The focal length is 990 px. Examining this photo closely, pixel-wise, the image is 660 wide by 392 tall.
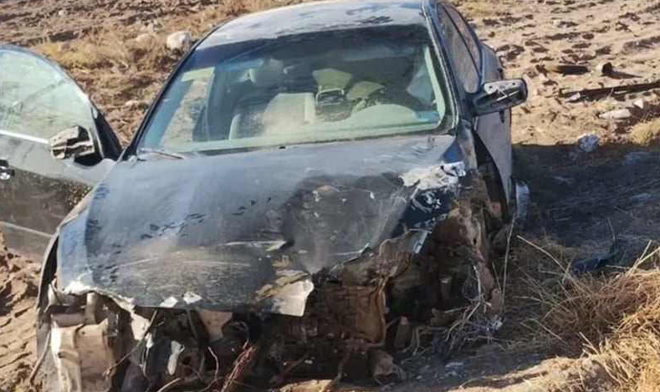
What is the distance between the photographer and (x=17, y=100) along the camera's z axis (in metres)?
5.31

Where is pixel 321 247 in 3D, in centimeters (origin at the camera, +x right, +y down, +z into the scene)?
(-3, 19, 373)

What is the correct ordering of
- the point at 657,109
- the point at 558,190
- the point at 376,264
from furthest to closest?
the point at 657,109, the point at 558,190, the point at 376,264

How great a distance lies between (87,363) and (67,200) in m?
1.33

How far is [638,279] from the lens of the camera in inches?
169

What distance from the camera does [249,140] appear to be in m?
4.84

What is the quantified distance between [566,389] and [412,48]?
210cm

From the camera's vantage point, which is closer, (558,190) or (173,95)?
(173,95)

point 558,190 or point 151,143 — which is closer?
point 151,143

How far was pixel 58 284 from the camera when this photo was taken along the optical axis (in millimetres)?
3797

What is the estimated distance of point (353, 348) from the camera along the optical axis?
3898mm

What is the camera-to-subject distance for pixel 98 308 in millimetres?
3796

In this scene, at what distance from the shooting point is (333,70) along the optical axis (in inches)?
202

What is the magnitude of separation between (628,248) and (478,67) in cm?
153

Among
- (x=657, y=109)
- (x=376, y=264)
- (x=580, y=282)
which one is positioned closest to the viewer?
(x=376, y=264)

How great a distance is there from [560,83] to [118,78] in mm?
4518

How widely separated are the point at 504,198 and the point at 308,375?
161 centimetres

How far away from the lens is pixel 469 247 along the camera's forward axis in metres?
4.08

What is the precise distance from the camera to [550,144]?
825 cm

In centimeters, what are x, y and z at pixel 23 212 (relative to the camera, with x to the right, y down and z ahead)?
(-156, 9, 506)

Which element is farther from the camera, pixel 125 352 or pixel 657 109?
pixel 657 109

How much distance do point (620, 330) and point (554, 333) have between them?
28 cm

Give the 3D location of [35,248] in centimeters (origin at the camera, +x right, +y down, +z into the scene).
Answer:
(-149, 27, 504)
